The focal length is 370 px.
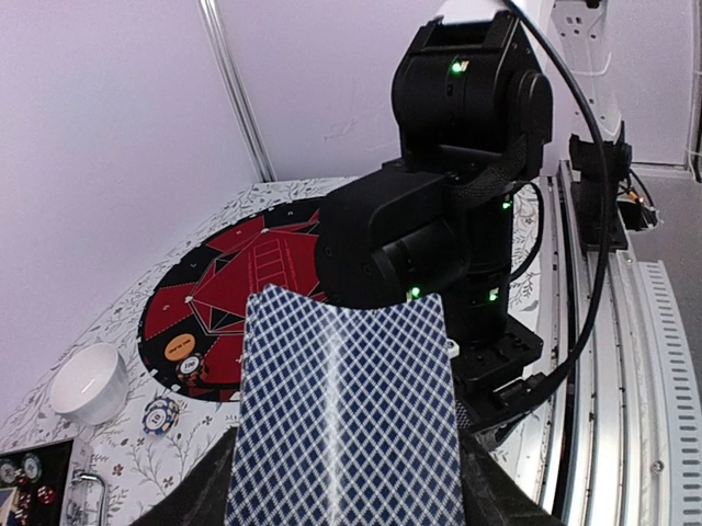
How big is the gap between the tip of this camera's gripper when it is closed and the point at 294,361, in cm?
2.8

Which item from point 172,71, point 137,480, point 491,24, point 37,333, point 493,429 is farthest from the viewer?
point 172,71

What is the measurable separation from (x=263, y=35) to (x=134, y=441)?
2.745 feet

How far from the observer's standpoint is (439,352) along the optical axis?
0.101 m

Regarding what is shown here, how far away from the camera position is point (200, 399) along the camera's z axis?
1.279 ft

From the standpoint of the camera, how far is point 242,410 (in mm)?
86

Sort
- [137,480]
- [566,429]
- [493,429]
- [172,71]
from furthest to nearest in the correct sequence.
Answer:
[172,71]
[137,480]
[566,429]
[493,429]

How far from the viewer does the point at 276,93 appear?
0.839 meters

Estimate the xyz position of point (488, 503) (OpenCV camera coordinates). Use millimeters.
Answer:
(28, 49, 60)

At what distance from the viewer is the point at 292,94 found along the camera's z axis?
32.43 inches

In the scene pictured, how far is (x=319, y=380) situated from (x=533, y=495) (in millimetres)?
259

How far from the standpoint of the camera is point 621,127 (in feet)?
1.187

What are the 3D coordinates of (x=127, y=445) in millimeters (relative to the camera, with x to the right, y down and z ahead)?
(-257, 219, 347)

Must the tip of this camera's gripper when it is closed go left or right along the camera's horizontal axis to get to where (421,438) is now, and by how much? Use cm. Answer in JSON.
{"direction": "right", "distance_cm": 1.7}

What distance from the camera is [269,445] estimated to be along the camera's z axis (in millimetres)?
81

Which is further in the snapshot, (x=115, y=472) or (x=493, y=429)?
(x=115, y=472)

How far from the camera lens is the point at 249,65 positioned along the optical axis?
2.673 feet

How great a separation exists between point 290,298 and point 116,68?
29.27 inches

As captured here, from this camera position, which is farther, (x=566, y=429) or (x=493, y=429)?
(x=566, y=429)

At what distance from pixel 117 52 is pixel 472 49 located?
0.725 metres

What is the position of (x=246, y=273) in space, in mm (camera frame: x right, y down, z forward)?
(-165, 25, 592)

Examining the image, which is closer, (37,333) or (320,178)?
(37,333)

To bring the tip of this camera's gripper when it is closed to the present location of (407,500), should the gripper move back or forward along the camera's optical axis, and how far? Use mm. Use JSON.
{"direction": "back", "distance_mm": 23}

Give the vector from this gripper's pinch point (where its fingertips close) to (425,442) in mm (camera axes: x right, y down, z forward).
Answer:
(18, -8, -13)

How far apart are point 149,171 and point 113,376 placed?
47.3 cm

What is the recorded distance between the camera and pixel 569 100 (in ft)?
1.906

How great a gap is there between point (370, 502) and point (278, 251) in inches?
22.42
